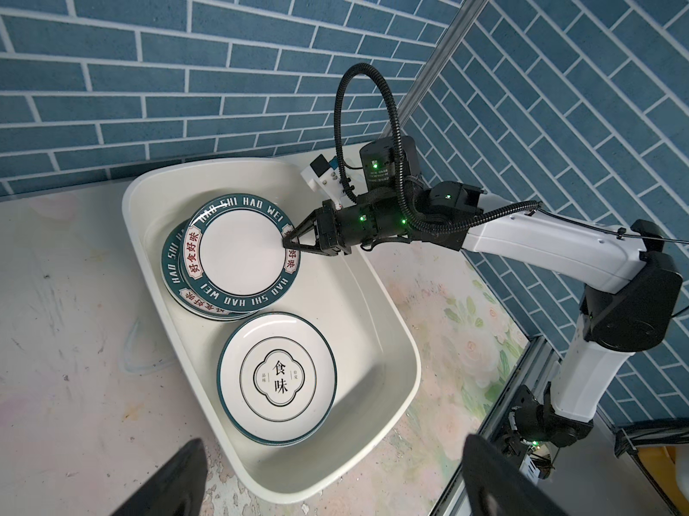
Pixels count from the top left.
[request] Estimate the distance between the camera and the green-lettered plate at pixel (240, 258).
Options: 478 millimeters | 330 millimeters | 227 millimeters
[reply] 478 millimeters
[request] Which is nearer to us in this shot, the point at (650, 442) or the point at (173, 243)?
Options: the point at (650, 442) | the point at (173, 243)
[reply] the point at (173, 243)
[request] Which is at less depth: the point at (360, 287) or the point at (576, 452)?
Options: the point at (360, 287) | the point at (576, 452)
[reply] the point at (360, 287)
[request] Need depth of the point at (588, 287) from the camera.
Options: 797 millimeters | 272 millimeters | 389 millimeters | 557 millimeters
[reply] 389 millimeters
